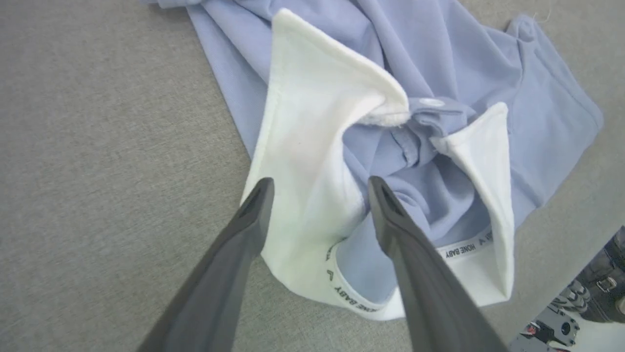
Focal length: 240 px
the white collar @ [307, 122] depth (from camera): 0.129 metres
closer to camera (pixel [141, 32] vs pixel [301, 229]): pixel [301, 229]
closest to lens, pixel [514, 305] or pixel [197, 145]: pixel [197, 145]
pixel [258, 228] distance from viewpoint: 0.086 metres
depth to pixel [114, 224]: 0.140 metres
